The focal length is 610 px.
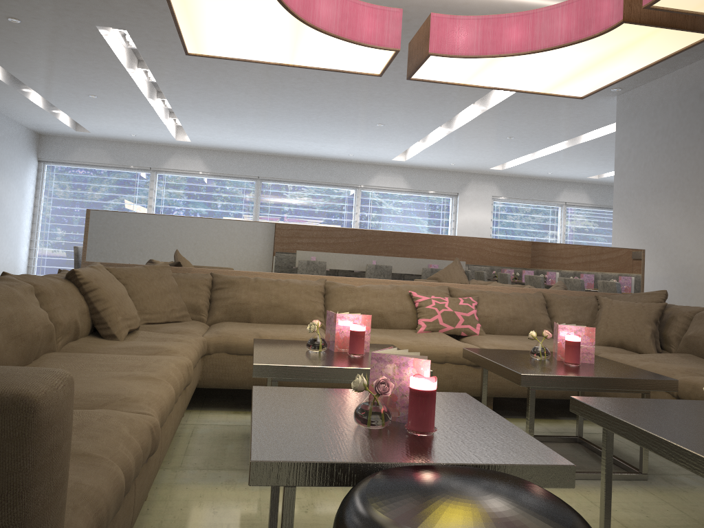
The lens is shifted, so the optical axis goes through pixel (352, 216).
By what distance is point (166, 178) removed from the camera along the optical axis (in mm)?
10269

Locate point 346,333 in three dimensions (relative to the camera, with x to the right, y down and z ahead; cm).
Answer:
(-2, 50, 256)

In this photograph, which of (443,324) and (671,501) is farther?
(443,324)

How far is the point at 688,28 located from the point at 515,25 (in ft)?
2.61

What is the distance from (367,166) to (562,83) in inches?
282

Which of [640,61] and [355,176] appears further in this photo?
[355,176]

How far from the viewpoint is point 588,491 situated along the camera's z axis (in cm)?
226

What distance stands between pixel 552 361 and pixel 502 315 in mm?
1069

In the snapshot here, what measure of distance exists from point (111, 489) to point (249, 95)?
580 cm

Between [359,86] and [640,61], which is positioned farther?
[359,86]

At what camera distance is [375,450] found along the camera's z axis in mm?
1249

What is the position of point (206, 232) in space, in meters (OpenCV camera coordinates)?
(-0.92, 0.10, 3.85)

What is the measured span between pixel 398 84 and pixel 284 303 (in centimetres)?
299

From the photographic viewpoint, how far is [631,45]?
114 inches

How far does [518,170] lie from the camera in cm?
1038

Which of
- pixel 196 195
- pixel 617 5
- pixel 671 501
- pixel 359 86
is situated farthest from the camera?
pixel 196 195

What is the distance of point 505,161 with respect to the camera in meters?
9.61

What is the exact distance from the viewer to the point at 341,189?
10722mm

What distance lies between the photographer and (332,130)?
8.12 meters

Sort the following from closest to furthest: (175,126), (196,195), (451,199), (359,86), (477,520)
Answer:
(477,520) < (359,86) < (175,126) < (196,195) < (451,199)

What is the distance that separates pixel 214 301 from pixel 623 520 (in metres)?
2.34

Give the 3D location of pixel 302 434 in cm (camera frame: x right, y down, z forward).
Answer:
(-11, 48, 133)

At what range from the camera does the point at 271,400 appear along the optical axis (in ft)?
5.32
